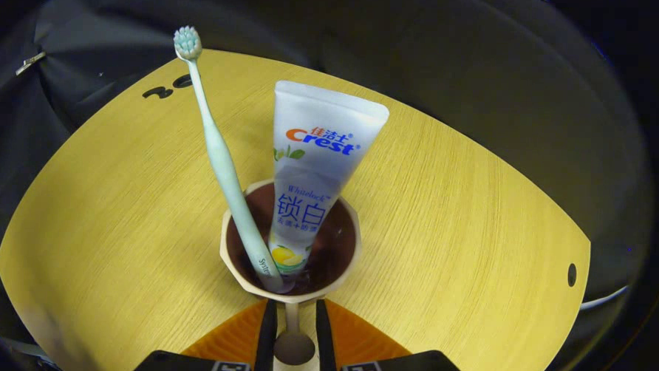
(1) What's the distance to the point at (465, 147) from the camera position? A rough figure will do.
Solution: About 0.37 meters.
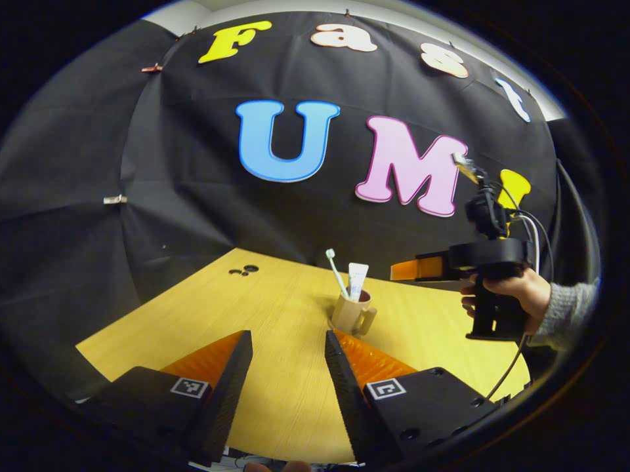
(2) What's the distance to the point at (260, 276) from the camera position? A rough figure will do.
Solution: About 0.65 meters.
